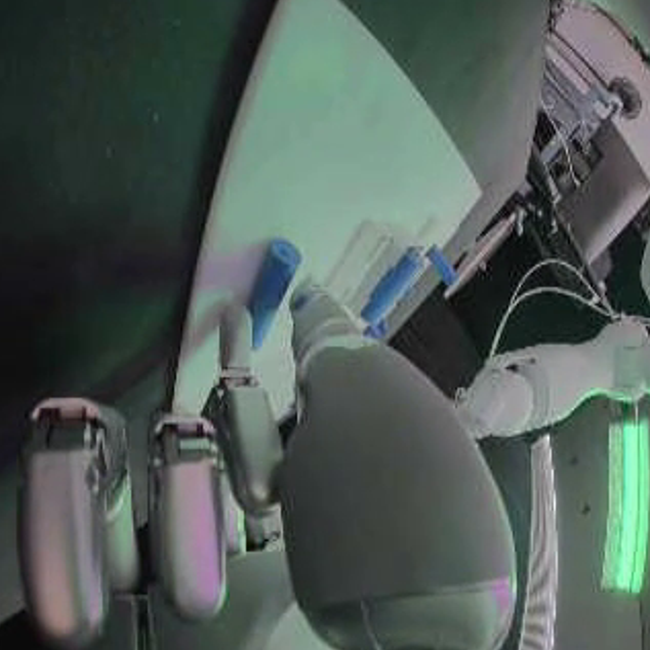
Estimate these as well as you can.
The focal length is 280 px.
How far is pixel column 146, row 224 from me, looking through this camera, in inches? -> 2.8
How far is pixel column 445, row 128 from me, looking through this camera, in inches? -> 6.2
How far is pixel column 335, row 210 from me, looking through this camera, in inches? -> 5.5
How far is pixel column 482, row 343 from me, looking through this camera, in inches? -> 109.2
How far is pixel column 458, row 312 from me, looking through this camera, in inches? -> 113.6
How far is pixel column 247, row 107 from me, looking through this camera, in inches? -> 2.8
